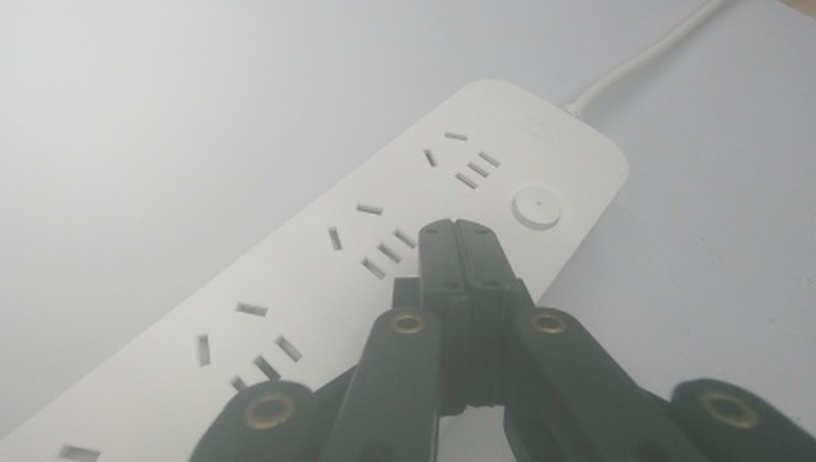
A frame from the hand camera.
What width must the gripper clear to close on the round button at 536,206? That'd be about 1.4cm.
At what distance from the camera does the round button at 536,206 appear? 12.7cm or so.
